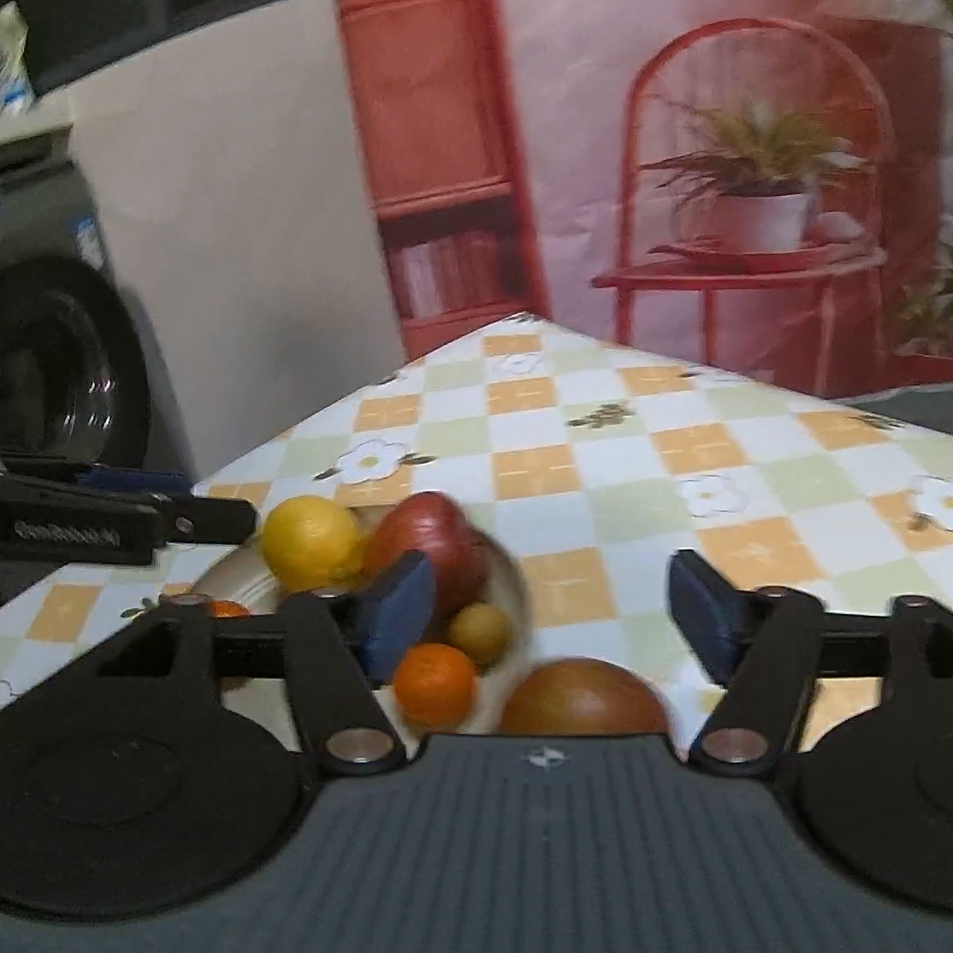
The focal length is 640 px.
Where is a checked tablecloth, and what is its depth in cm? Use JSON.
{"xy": [722, 458], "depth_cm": 40.3}
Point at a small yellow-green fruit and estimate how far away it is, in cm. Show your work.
Position in the image: (480, 629)
Endpoints: (459, 611), (506, 655)
Apparent size = √((506 - 459)² + (655 - 611)²) = 64 px
Real size ≈ 2.9 cm
Depth = focal length · real size / apparent size = 640 · 2.9 / 64 = 29.0 cm
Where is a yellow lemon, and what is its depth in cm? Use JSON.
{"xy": [311, 535], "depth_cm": 29.5}
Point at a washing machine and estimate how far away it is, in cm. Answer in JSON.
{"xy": [38, 372], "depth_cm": 90.9}
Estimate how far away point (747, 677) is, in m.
0.069
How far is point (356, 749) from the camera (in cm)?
5.5
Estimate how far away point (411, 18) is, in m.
0.668
